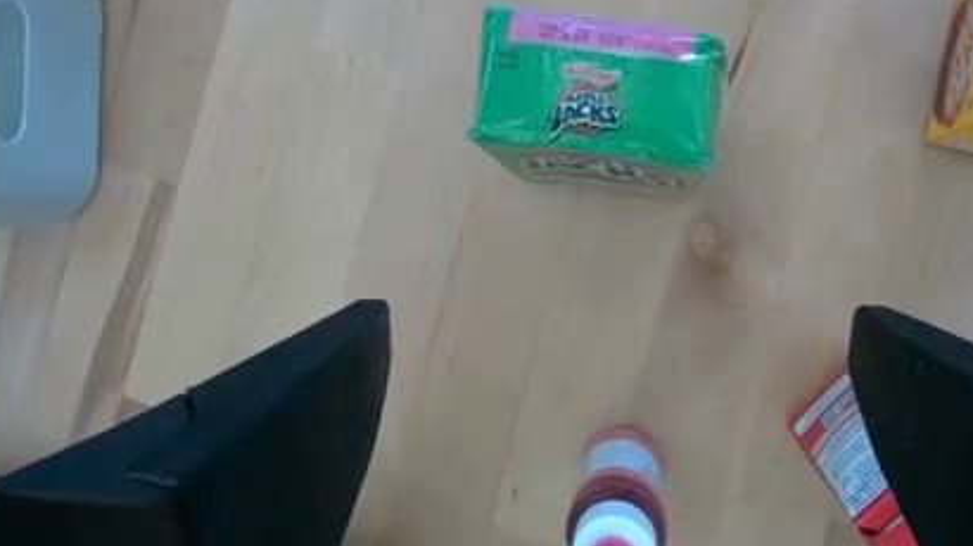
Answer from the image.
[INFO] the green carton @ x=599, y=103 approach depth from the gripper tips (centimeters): 11.7
